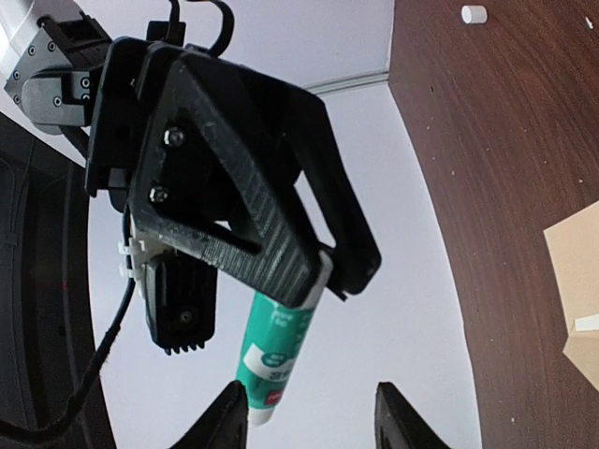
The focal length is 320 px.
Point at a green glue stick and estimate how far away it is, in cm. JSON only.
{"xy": [277, 327], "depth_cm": 8.3}
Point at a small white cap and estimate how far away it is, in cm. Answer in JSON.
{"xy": [473, 14], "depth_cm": 23.8}
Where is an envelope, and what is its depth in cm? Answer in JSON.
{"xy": [573, 240], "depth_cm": 21.0}
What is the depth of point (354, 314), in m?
0.649
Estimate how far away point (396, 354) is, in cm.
61.3
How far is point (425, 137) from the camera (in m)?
0.566
